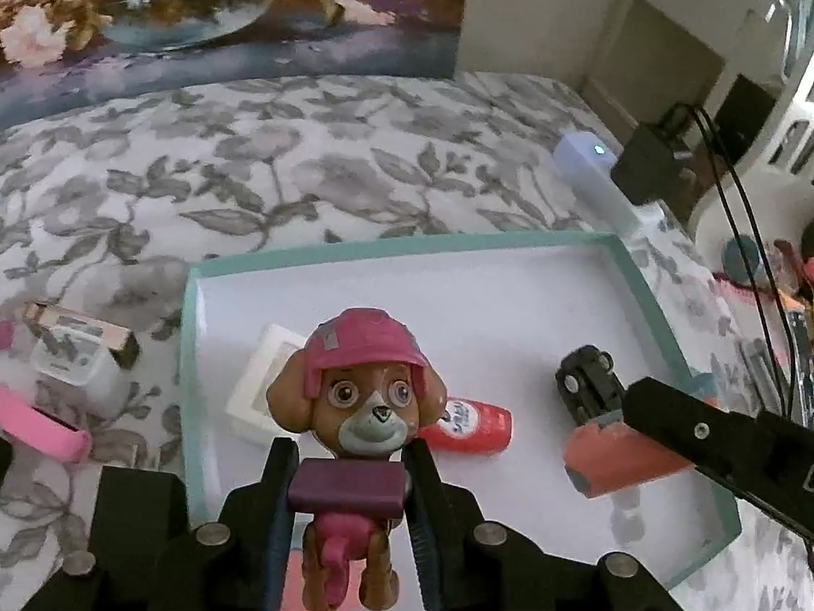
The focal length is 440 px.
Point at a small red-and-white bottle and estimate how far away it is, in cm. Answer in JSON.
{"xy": [467, 424], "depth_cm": 20.5}
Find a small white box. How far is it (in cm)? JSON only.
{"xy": [76, 359], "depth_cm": 18.6}
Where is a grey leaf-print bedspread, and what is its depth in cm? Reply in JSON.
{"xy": [275, 174], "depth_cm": 31.4}
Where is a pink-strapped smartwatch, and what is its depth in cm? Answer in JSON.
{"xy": [22, 423], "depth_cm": 16.3}
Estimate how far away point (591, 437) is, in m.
0.15
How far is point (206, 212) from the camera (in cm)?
28.9
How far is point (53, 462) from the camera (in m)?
0.20
